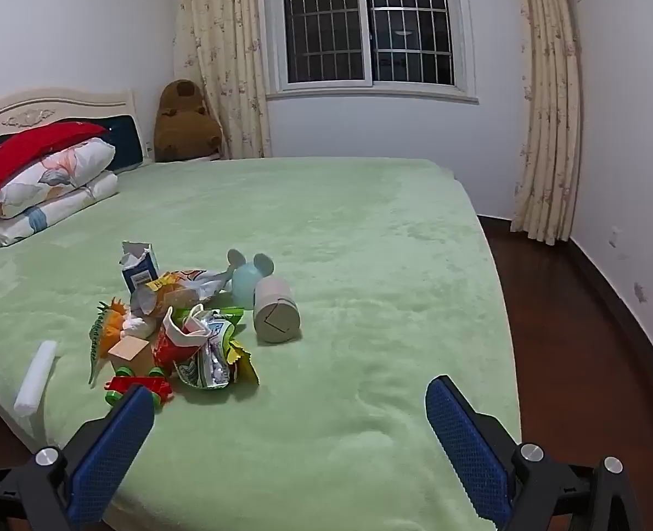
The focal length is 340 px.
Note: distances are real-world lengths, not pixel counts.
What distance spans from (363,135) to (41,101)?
2139mm

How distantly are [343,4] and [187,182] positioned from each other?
200.2 centimetres

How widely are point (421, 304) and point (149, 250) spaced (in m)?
0.38

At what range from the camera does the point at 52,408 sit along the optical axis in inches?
9.72

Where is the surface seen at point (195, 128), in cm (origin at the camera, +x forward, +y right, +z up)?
(224.9, -94.9, 104.4)

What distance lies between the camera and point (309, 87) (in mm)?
2324

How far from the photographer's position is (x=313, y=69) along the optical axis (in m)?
2.39

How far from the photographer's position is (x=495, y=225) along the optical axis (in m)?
2.22

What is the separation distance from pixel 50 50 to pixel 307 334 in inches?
90.89

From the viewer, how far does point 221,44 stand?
2.11 m

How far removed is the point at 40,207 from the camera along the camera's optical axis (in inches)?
38.22

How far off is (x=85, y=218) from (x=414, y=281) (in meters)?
1.17

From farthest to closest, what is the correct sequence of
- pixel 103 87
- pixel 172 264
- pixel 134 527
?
pixel 103 87, pixel 172 264, pixel 134 527

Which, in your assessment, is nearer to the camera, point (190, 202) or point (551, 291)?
point (190, 202)

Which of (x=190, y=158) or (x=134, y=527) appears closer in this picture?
(x=134, y=527)

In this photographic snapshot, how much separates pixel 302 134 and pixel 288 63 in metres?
0.65

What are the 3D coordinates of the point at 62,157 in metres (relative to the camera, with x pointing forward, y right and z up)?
(1.034, -1.075, 0.483)

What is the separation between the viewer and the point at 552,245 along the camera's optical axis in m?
2.04

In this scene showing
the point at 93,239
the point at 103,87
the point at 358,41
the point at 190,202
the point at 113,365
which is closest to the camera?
the point at 113,365

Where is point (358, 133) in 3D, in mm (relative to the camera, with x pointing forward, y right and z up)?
(2286, 244, 942)

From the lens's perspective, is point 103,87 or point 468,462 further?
point 103,87

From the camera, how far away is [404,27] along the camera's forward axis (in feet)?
6.77

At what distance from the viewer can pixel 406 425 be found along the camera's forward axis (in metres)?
0.25
